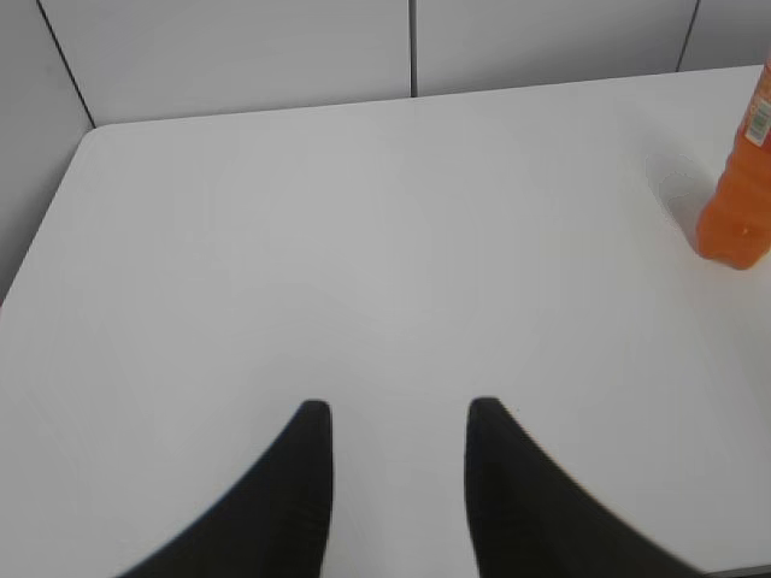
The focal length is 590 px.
depth reading for the bottle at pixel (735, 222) (centimeters): 46.8
the bottle lateral offset from jaws (centimeters; positive means right): +26.9
